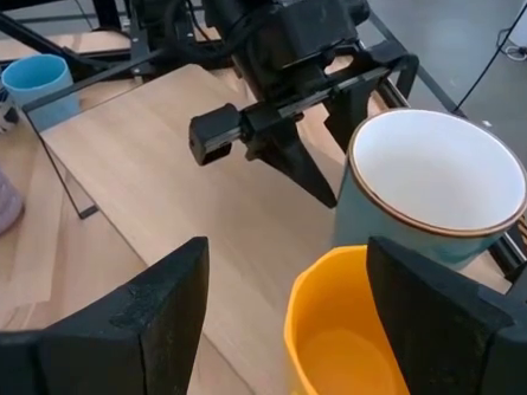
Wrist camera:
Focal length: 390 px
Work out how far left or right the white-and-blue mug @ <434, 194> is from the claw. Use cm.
8.3cm right
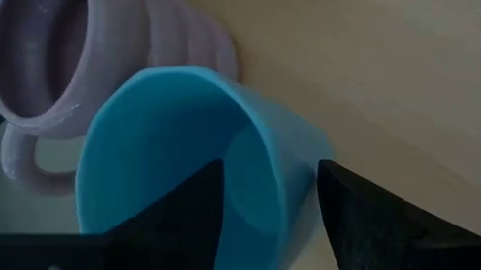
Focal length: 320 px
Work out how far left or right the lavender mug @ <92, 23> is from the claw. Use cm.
6.5cm left
